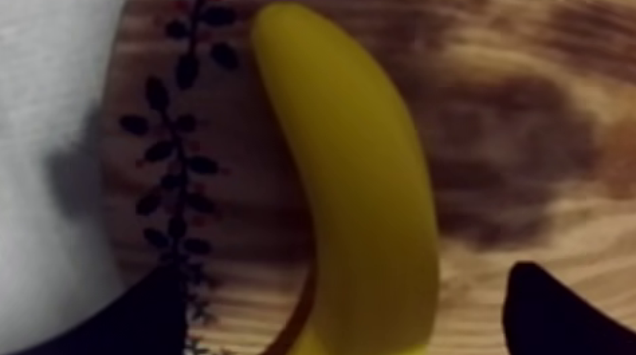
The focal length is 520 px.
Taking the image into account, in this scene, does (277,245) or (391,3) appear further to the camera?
(277,245)

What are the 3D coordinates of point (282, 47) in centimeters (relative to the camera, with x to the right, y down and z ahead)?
(-0.7, -2.6, 10.4)

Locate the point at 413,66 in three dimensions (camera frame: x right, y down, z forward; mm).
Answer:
(24, -28, 128)

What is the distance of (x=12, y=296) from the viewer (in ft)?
0.51

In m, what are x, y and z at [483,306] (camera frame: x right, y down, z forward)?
(0.054, 0.043, 0.163)

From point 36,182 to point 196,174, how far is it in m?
0.05

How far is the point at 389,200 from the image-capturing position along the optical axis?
0.11 meters

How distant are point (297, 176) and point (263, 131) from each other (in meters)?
0.01

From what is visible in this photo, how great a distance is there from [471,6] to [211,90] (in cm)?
6.7

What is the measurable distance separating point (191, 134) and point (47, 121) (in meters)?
0.04

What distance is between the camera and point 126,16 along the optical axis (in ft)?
0.37

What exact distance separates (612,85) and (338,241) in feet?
0.30

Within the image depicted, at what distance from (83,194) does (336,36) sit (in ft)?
0.28

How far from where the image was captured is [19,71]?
0.400ft

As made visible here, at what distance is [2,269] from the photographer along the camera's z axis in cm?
14.9

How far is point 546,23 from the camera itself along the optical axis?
0.12 metres

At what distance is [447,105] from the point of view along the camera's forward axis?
133 millimetres

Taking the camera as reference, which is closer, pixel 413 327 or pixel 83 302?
pixel 413 327

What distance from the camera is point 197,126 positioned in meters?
0.12

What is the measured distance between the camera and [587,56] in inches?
5.05
